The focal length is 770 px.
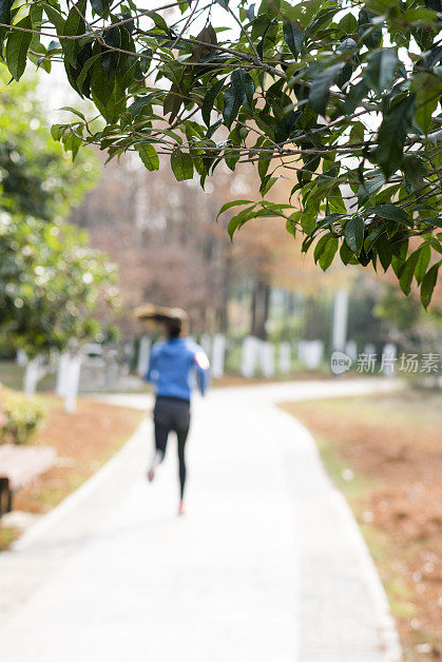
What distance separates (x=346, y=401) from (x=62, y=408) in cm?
999

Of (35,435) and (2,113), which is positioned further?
(35,435)

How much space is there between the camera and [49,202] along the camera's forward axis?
29.4 ft

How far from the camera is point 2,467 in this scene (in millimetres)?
7004

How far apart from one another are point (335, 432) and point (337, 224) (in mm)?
14569

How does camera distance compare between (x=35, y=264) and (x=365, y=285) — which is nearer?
(x=35, y=264)

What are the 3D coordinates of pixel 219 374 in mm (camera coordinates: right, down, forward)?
(-45, 1892, 32950)

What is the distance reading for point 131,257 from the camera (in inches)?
1056

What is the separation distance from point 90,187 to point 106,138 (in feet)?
24.7

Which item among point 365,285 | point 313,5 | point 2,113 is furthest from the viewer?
point 365,285

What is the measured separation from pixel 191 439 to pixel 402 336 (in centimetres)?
819

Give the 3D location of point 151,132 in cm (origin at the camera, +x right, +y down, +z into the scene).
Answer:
(-19, -54, 211)

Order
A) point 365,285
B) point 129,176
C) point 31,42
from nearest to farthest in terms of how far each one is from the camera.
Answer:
point 31,42
point 129,176
point 365,285

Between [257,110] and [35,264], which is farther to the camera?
[35,264]

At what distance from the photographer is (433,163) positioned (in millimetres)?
1944

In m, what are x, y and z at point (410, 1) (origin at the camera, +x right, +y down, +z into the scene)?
(0.46, -0.79, 1.88)

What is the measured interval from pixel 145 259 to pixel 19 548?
23.0m

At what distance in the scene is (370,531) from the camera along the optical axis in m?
7.90

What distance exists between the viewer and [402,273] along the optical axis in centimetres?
210

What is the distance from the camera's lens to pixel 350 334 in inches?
1772

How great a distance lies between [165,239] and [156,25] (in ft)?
100

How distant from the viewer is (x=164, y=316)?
7482 mm

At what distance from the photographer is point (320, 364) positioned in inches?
1626
